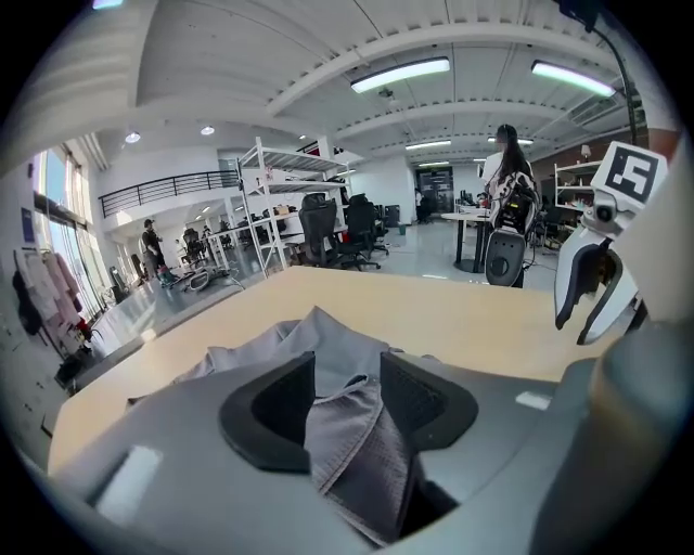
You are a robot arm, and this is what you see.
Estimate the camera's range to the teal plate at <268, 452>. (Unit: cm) Not in frame
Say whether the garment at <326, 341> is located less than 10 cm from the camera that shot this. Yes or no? No
